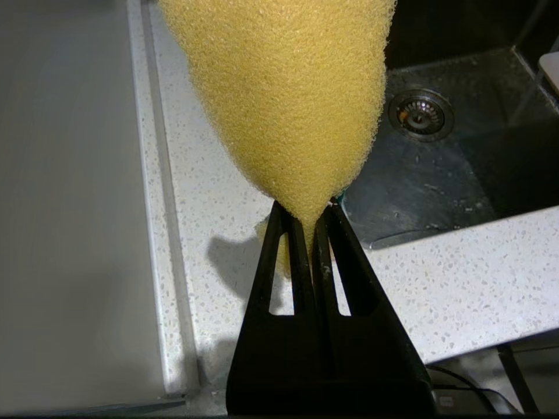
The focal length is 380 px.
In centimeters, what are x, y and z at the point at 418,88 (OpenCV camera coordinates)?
(25.7, -22.5, 70.7)

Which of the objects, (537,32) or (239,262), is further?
(537,32)

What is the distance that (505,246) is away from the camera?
13.56 inches

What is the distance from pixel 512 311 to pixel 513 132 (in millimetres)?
454

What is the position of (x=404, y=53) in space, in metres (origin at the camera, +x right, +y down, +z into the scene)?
(0.230, -0.287, 0.700)

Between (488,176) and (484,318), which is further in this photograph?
(488,176)

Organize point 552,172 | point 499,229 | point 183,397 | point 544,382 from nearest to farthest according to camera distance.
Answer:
point 183,397 < point 499,229 < point 552,172 < point 544,382

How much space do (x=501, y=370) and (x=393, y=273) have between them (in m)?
1.021

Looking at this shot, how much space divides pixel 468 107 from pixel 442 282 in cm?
47.7

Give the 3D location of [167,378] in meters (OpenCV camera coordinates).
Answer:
(-0.078, 0.118, 0.262)

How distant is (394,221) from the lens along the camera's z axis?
1.925 feet

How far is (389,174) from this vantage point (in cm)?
62.6

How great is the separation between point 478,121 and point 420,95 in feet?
0.363

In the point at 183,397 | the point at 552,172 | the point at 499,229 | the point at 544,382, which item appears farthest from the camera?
the point at 544,382

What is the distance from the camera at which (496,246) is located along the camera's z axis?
34.4 cm

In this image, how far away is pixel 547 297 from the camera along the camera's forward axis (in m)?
0.325

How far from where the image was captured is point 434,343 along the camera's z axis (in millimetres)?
311

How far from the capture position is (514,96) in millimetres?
694

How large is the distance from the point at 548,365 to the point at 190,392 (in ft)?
3.166

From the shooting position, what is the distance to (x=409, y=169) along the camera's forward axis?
63.0 cm

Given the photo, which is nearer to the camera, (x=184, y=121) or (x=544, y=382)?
(x=184, y=121)

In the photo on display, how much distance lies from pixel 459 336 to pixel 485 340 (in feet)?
0.072

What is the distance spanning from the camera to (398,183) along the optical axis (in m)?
0.618
